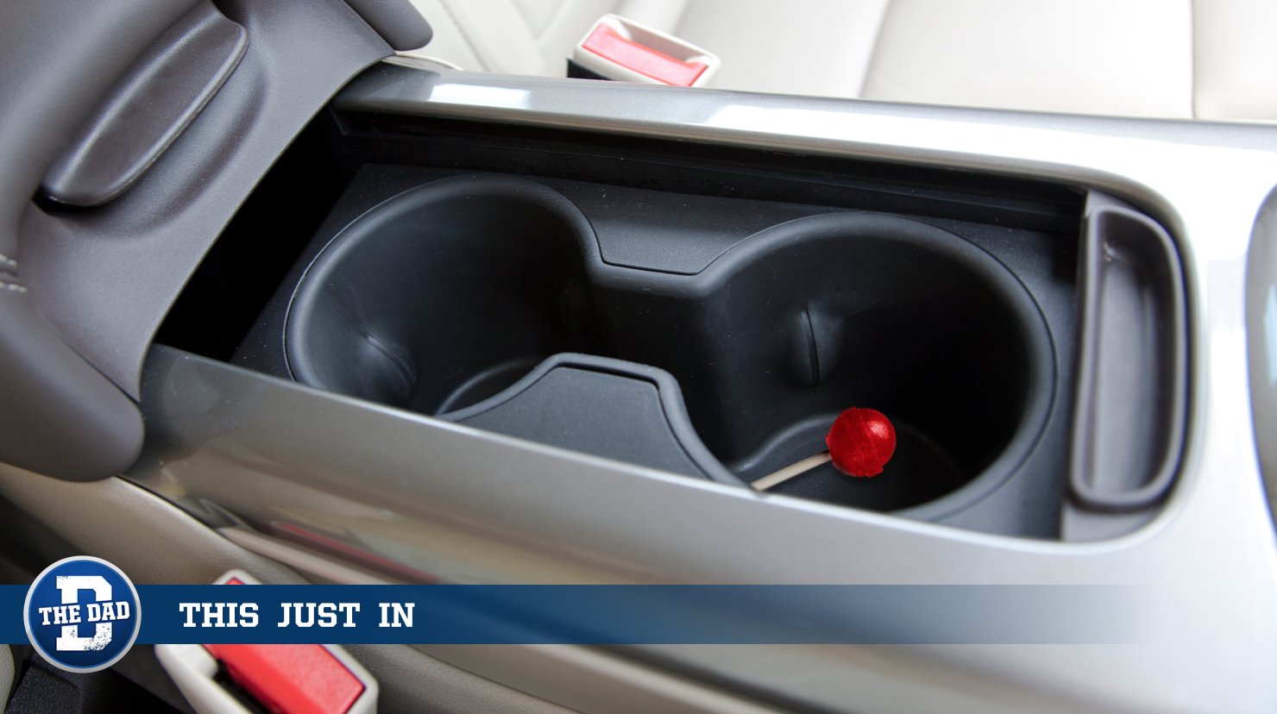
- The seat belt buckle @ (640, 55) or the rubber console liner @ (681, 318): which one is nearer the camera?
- the rubber console liner
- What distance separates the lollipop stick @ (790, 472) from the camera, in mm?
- 239 millimeters
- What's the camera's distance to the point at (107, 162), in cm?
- 19.3 centimeters
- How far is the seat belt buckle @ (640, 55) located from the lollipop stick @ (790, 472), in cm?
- 15.1 centimeters
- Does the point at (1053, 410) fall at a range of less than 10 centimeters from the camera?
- no
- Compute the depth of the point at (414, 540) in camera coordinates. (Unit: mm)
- 184 millimeters
